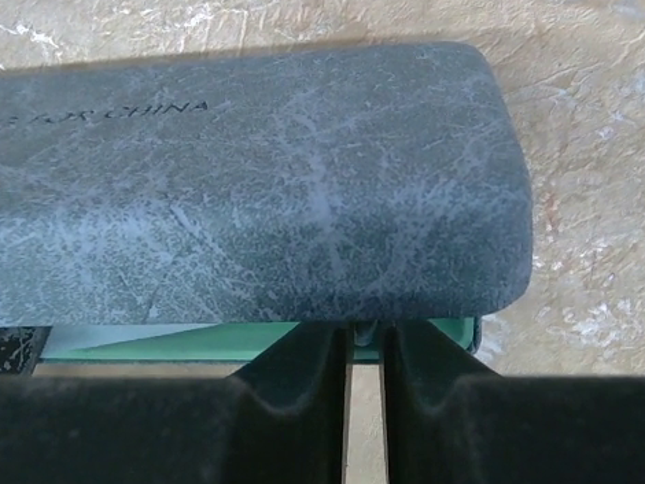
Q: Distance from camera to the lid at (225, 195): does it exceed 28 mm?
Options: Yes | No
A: Yes
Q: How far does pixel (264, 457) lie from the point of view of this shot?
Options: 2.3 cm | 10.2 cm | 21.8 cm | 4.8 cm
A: 4.8 cm
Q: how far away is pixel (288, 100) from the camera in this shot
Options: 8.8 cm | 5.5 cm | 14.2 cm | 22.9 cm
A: 8.8 cm
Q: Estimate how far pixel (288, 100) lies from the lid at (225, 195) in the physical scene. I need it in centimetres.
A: 3.1 cm.
